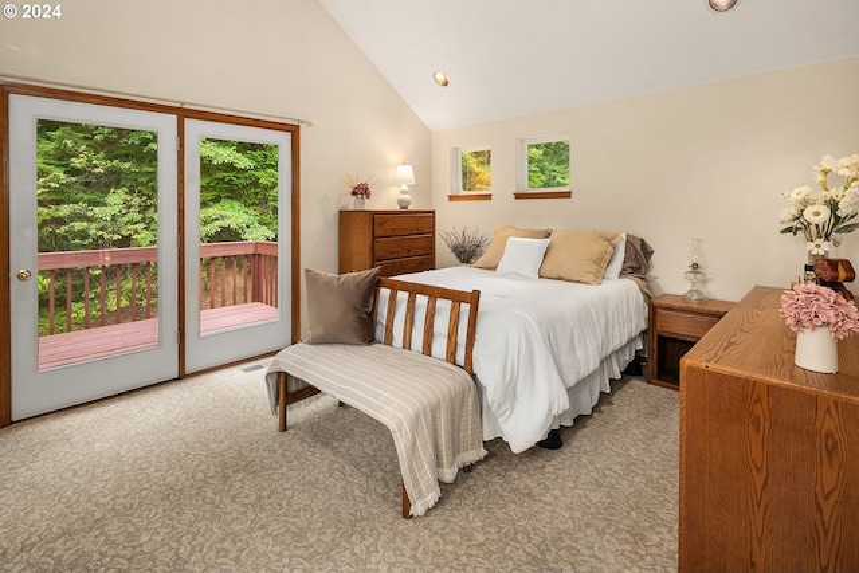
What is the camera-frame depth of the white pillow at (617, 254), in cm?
354.1
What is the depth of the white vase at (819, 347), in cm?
131.6
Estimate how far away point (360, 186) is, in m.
4.463
